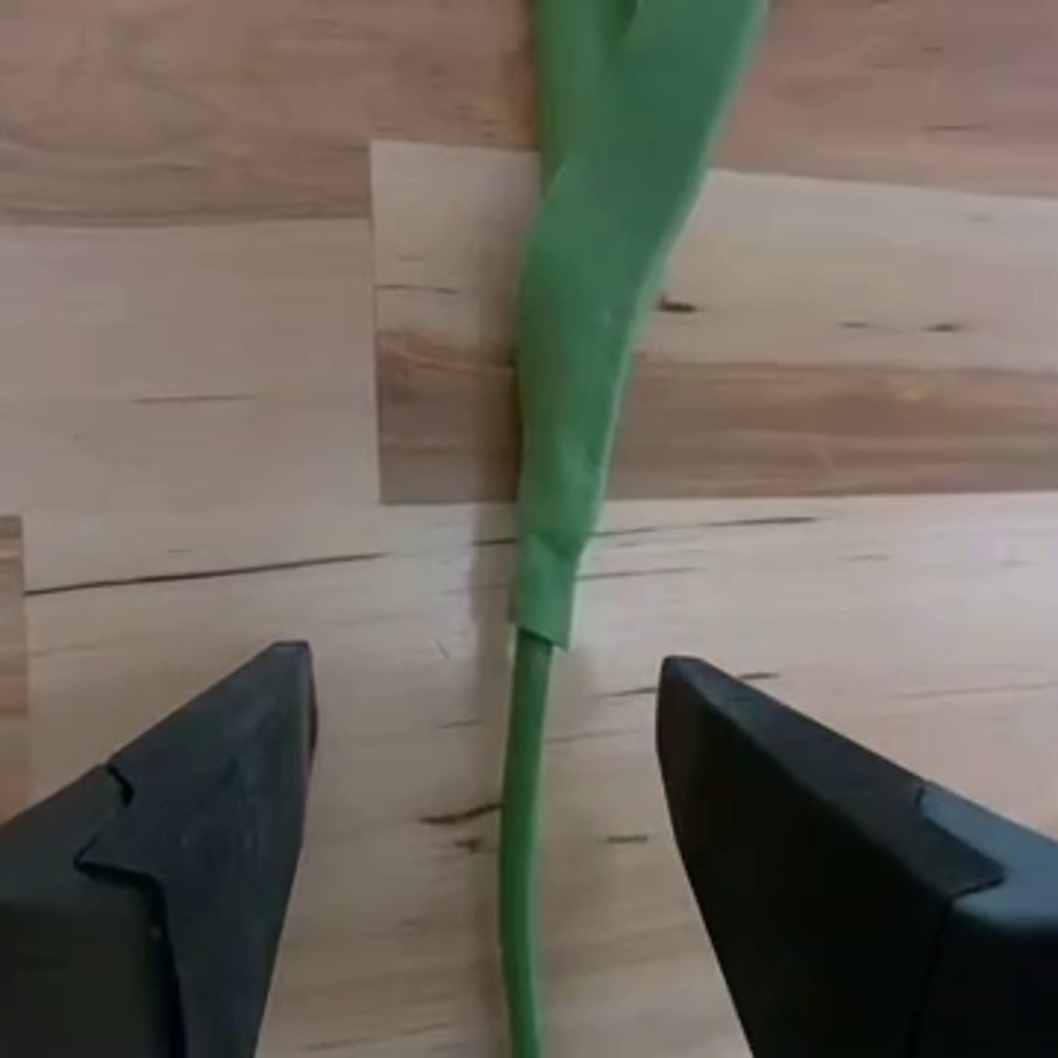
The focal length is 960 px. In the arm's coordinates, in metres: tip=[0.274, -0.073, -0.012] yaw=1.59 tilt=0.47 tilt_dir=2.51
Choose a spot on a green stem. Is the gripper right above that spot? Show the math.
Green stem: pixel (527, 853)
Going straight down, the gripper lands at: (496, 701)
Error right in the picture ≈ 0.001 m
Error up in the picture ≈ -0.015 m
Picture right, in the arm's axes = (cos(yaw), sin(yaw)) = (cos(1.59), sin(1.59)) = (-0.019, 1.000)
Picture up, in the arm's axes = (-sin(yaw), cos(yaw)) = (-1.000, -0.019)
Move = error right * picture right + error up * picture up = 0.001 * (-0.019, 1.000) + (-0.015) * (-1.000, -0.019) = (0.015, 0.001) m
Goal = tip + move = (0.274, -0.073) + (0.015, 0.001) = (0.289, -0.072) m
Length of the move = sqrt(0.015^2 + 0.001^2) = 0.015 m
Lined up (within 0.02 m)? 0.015 < 0.02, so yes
